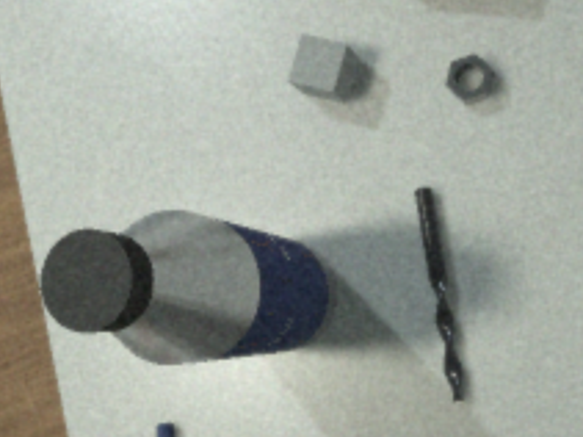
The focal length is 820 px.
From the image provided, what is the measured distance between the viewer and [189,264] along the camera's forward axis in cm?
26.3

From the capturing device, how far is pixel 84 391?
0.43m

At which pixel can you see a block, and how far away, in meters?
[324,67], 0.380 meters

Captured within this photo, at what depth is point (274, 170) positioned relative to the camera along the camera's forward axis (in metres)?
0.41

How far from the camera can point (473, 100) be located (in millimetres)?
374

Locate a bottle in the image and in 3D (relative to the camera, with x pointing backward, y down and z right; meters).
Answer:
[189, 289], at (-0.260, 0.023, -0.032)

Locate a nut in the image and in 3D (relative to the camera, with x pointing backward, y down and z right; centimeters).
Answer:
[460,70], at (-37.5, -6.7, 7.8)

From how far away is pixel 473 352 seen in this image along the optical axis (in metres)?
0.36

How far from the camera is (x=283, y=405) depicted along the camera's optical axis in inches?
15.40

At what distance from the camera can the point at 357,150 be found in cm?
39.4
